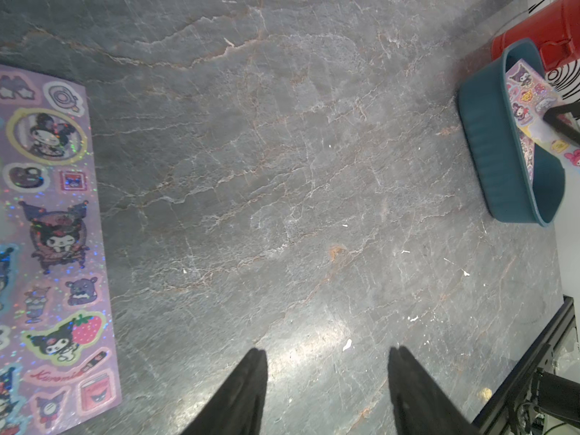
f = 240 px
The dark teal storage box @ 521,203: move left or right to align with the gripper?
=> left
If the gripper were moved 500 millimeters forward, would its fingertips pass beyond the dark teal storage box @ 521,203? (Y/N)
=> Y
